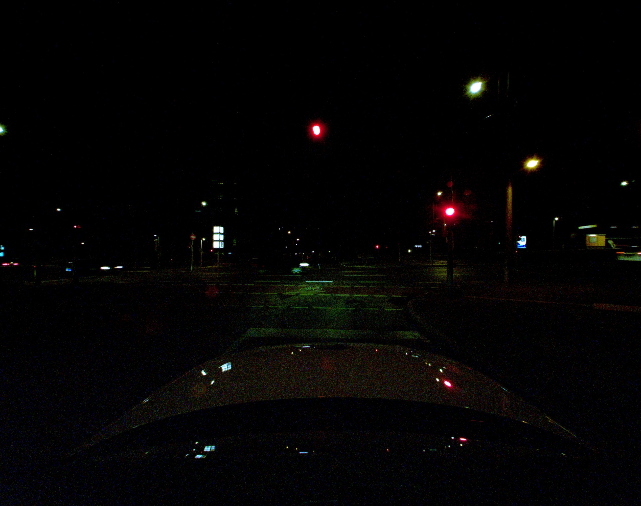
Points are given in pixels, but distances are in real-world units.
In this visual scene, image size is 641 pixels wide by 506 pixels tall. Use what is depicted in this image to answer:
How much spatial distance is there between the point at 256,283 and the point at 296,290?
3372mm

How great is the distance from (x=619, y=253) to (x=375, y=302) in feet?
73.1

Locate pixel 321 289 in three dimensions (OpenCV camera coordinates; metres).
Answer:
(-0.14, 1.63, 10.38)

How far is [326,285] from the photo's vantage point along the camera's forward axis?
38.8 feet

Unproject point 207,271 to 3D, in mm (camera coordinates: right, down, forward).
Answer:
(-12025, 2056, 24447)

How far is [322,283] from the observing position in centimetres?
1279

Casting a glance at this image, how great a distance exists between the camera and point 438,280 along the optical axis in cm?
1360

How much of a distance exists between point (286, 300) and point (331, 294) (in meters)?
1.82

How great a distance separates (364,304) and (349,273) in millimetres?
10483

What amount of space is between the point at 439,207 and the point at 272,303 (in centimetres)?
4898

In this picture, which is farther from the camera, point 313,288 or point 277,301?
point 313,288

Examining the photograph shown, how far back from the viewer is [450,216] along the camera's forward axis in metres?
8.50

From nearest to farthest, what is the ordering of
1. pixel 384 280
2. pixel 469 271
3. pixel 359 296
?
pixel 359 296 < pixel 384 280 < pixel 469 271

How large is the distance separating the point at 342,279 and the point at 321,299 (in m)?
6.63

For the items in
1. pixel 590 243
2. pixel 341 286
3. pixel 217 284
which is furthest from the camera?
pixel 590 243

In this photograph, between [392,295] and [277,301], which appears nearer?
[277,301]

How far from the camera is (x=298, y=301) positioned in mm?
7825

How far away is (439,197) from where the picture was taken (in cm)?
4876

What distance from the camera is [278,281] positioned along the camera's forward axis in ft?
44.2

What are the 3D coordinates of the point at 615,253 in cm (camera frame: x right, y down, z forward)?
(2173, 16, 1793)

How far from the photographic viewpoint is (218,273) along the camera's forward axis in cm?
2110

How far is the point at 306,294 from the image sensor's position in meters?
9.00
